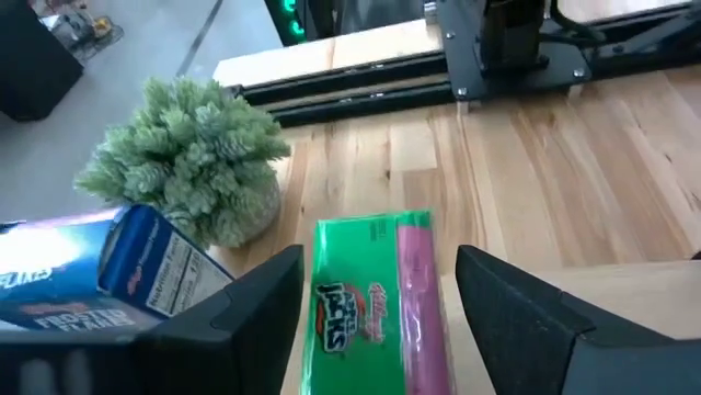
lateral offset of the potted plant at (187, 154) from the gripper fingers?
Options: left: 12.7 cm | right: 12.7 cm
left: 12.7 cm
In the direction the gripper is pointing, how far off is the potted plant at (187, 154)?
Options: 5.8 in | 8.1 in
5.8 in
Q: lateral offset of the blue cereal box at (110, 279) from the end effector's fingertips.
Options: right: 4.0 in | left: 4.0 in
left: 4.0 in
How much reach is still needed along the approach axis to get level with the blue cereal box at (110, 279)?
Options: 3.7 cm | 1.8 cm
1.8 cm
